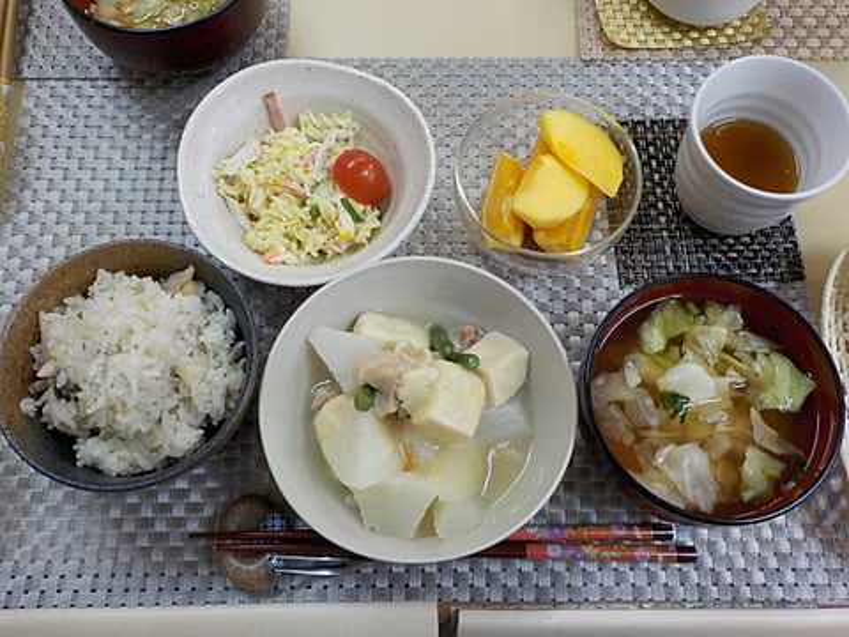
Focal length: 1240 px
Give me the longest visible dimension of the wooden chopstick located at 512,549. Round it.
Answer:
approx. 9 inches
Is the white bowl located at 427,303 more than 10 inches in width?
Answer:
no
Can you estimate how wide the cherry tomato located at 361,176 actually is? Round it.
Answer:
approx. 1 inch
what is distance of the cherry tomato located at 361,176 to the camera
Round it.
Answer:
approx. 23 inches
